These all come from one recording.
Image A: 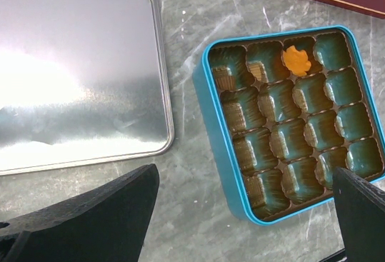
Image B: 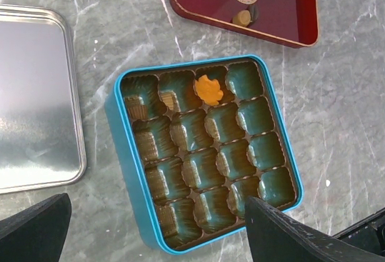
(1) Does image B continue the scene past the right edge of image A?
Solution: yes
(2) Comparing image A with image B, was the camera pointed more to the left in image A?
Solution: yes
